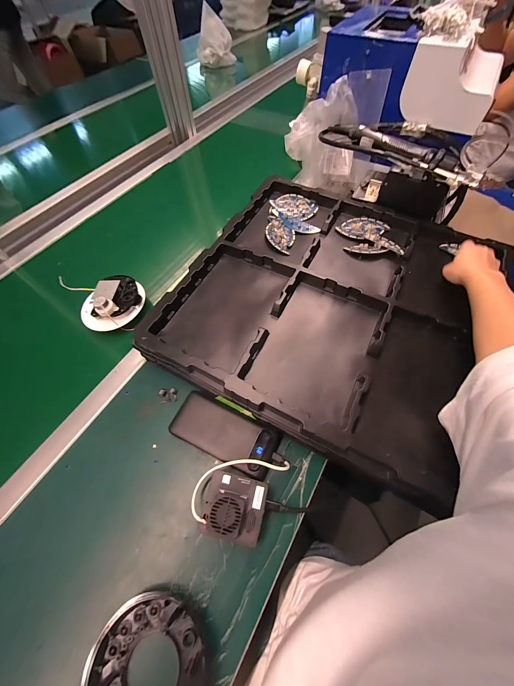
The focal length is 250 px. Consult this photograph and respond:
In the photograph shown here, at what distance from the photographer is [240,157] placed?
3.226 ft

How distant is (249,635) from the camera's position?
0.287 metres

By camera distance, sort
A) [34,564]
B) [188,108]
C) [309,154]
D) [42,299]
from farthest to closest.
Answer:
[188,108] → [42,299] → [309,154] → [34,564]

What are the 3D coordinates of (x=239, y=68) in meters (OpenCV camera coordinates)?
(-0.119, -1.874, 1.721)

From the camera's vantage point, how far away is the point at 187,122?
84.8 cm

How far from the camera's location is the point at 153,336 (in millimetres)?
398

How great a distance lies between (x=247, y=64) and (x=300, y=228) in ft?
6.737

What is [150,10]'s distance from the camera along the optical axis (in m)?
0.653

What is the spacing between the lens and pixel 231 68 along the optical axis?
4.309 feet

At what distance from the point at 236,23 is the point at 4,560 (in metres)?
2.625

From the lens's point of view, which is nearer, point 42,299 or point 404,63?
point 404,63

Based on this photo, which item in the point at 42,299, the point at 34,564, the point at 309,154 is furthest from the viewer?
the point at 42,299

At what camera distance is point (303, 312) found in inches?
17.25

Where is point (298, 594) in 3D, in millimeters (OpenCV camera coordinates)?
(63, 387, 388)

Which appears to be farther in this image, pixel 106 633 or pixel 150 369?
pixel 150 369

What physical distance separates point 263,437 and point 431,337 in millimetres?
301

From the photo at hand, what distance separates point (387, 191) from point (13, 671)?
36.77 inches

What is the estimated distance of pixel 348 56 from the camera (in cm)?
48.3

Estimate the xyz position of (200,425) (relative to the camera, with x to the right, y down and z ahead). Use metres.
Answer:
(-0.087, 0.127, 0.388)

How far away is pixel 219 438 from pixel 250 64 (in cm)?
246.6

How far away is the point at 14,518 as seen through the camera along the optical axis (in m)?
0.346

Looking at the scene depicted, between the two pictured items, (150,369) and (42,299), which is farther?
(42,299)

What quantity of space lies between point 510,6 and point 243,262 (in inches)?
62.05
